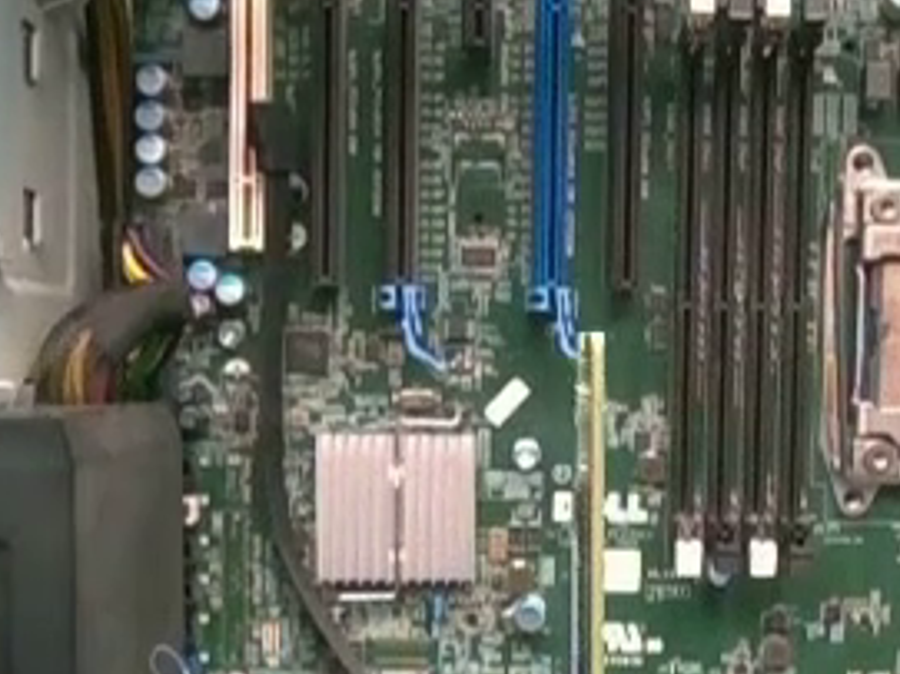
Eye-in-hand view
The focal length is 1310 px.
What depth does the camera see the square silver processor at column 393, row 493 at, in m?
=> About 0.36 metres
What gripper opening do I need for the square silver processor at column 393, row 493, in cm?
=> About 4 centimetres
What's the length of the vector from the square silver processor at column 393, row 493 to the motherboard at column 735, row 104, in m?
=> About 0.14 metres
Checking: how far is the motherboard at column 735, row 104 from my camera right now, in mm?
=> About 362 millimetres
